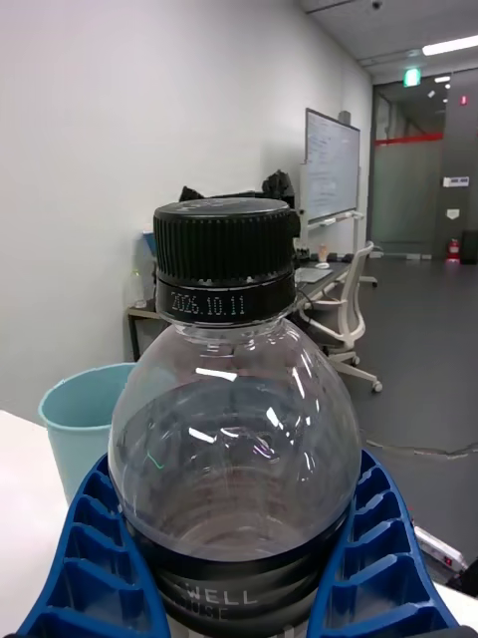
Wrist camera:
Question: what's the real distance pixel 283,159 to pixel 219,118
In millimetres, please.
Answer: 1028 millimetres

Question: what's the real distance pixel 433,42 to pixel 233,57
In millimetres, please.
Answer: 3725 millimetres

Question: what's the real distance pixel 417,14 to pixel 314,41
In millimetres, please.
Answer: 1267 millimetres

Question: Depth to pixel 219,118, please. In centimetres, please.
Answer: 255.1 centimetres

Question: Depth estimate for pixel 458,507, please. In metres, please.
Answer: 1.544 metres

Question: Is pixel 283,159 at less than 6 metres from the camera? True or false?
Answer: True

